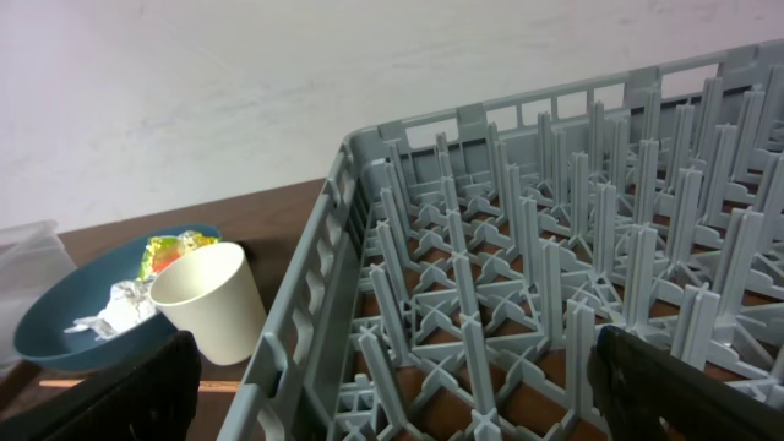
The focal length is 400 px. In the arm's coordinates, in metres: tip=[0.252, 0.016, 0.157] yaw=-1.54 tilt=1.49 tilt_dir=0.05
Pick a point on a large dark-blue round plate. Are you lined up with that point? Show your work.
Large dark-blue round plate: at (80, 353)
Going straight down, the gripper lands: below the picture
Error right in the picture ≈ -0.299 m
Error up in the picture ≈ 0.166 m
Picture right, in the arm's axes = (cos(yaw), sin(yaw)) = (cos(-1.54), sin(-1.54)) = (0.031, -1.000)
Picture up, in the arm's axes = (-sin(yaw), cos(yaw)) = (1.000, 0.031)
Move = error right × picture right + error up × picture up = -0.299 × (0.031, -1.000) + 0.166 × (1.000, 0.031) = (0.157, 0.304) m
Target = tip + move = (0.252, 0.016) + (0.157, 0.304) = (0.409, 0.320) m
Distance to move = √(0.157² + 0.304²) = 0.342 m
Lined up (within 0.02 m)? 0.342 ≥ 0.02, so no
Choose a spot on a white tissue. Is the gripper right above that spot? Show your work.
White tissue: at (129, 310)
Going straight down, the gripper lands: below the picture
Error right in the picture ≈ -0.308 m
Error up in the picture ≈ 0.238 m
Picture right, in the arm's axes = (cos(yaw), sin(yaw)) = (cos(-1.54), sin(-1.54)) = (0.031, -1.000)
Picture up, in the arm's axes = (-sin(yaw), cos(yaw)) = (1.000, 0.031)
Move = error right × picture right + error up × picture up = -0.308 × (0.031, -1.000) + 0.238 × (1.000, 0.031) = (0.228, 0.315) m
Target = tip + move = (0.252, 0.016) + (0.228, 0.315) = (0.480, 0.331) m
Distance to move = √(0.228² + 0.315²) = 0.389 m
Lined up (within 0.02 m)? 0.389 ≥ 0.02, so no
